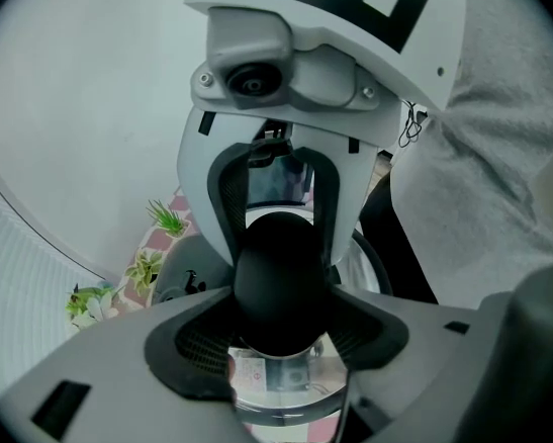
Query: camera to the surface at <226, 89> distance pls
[centimeters]
Result: 5.8
Query: Which is at less depth: the surface at <208, 234> or the surface at <170, 149>?
Result: surface at <208, 234>
Query: Depth reading at the surface at <212, 86>? [centimeters]
Result: 5.8
Query: Depth estimate for the surface at <248, 137>, please. [centimeters]
Result: 8.0
Query: checking depth order, the surface at <154, 271> or the surface at <214, 232> nearer the camera?
Result: surface at <214, 232>
Query: How far are the surface at <154, 271> and the surface at <170, 149> from each other? [centimeters]
Result: 50.1
